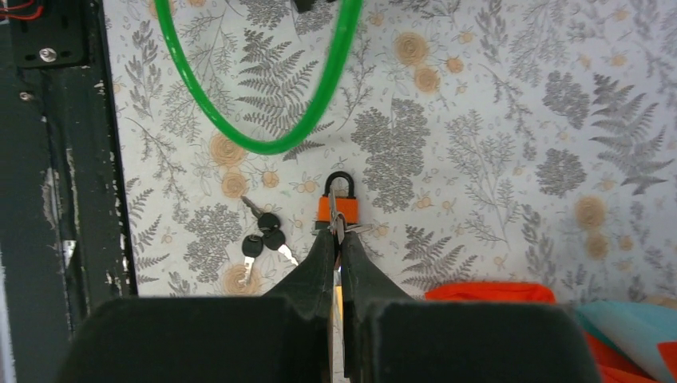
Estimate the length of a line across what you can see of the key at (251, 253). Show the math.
Physical size ~ 5.0 cm
Edges: (249, 280), (253, 234)
Size in the image = sqrt((253 - 249)**2 + (280 - 234)**2) = 46 px
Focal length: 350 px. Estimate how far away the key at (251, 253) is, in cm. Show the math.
Distance = focal length * physical size / size in the image = 350 * 5.0 / 46 = 38.0 cm
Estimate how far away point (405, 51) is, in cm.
40.0
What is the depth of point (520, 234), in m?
0.401
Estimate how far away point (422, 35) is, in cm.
40.3
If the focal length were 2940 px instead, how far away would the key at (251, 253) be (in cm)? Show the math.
Distance = focal length * physical size / size in the image = 2940 * 5.0 / 46 = 319.6 cm
